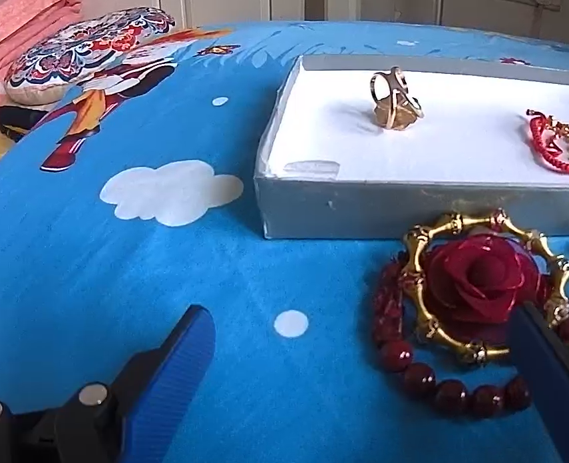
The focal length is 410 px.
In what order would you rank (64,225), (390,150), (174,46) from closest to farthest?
(64,225), (390,150), (174,46)

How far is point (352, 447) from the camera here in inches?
4.48

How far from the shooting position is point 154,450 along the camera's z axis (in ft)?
0.256

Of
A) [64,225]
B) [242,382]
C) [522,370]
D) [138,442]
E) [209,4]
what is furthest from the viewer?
[209,4]

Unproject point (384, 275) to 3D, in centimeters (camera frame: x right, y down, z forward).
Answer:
(3.9, 1.7, 15.7)

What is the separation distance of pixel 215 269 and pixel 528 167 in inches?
7.34

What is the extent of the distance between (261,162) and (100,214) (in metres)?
0.105

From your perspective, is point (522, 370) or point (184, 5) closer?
point (522, 370)

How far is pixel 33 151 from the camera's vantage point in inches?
11.38

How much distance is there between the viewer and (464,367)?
12.8cm

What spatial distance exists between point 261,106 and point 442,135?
13.7 cm

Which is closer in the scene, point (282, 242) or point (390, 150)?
point (282, 242)

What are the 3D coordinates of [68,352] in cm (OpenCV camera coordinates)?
(-9.1, 5.0, 14.9)

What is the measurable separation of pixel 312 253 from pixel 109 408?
0.119 metres

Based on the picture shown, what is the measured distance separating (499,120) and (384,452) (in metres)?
0.240

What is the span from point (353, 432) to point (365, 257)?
3.11 inches

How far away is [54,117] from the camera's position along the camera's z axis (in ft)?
1.097

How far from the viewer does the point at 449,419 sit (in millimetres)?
115

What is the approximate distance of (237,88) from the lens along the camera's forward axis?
0.335 meters

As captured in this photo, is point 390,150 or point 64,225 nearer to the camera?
point 64,225

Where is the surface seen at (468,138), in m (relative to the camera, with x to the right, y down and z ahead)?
(0.116, -0.059, 0.239)

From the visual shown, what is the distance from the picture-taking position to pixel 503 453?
0.102 m

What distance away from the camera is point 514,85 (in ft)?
0.907
